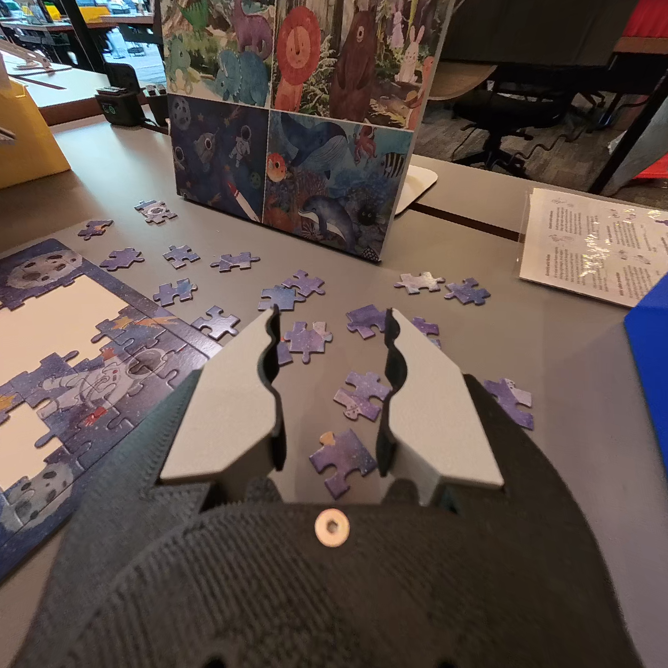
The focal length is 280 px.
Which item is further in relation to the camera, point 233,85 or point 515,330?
point 233,85

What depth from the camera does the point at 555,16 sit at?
0.191 meters

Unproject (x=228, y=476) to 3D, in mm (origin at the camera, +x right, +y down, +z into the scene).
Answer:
(-24, 32, 62)

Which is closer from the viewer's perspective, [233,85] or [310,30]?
[310,30]

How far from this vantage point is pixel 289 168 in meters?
0.293

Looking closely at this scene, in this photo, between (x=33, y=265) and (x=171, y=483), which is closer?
(x=171, y=483)

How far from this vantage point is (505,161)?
1.822 meters

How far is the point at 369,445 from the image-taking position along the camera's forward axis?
17.4 cm

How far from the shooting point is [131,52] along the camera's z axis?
4379 mm

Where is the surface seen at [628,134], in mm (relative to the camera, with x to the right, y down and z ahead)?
(1273, -862, 1213)

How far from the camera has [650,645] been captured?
119mm

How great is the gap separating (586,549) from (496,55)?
0.305m

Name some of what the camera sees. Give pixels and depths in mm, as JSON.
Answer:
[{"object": "printed sheet", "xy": [596, 246], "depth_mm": 301}, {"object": "blue box", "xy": [647, 343], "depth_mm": 201}]

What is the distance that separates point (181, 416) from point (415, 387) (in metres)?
0.067

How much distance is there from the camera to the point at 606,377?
20.2 cm

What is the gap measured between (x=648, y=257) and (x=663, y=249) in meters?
0.030

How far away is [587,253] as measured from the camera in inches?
11.52

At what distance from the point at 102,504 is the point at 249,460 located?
0.029 metres
